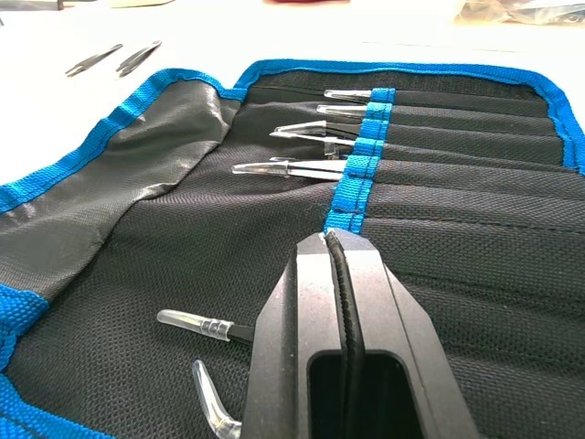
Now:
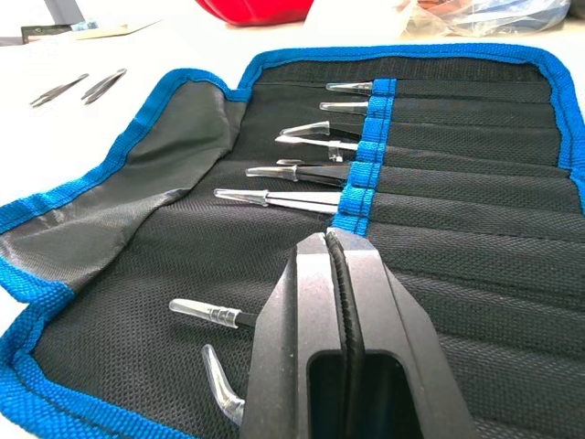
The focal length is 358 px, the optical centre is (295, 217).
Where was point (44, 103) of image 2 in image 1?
[78, 73]
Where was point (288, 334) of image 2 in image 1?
on the gripper
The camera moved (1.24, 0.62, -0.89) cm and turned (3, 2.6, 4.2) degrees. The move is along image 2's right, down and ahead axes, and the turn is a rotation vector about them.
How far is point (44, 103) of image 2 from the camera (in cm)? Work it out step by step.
In image 1: (78, 73)
Lens distortion: too large to triangulate
Depth ≈ 30.5 cm
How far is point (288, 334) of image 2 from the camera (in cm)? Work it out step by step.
In image 1: it moves with the camera, so can't triangulate
Depth ≈ 6.2 cm
